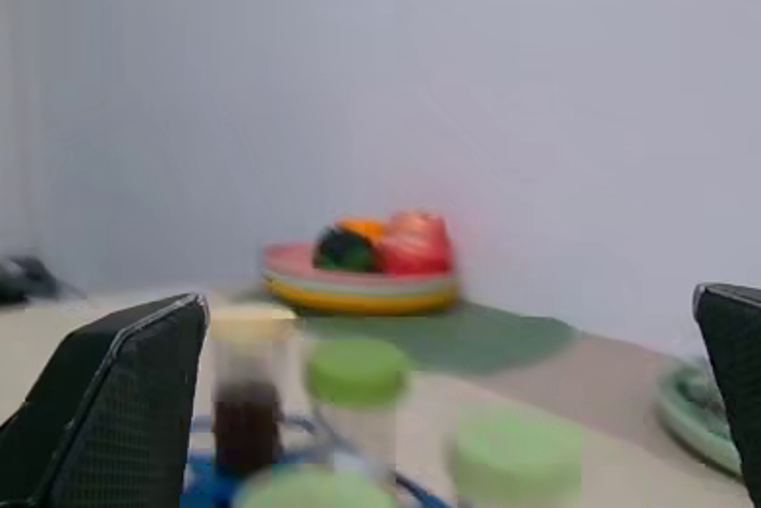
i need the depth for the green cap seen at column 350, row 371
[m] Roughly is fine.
Around 0.22 m

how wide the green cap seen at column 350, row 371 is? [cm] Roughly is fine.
Around 3 cm

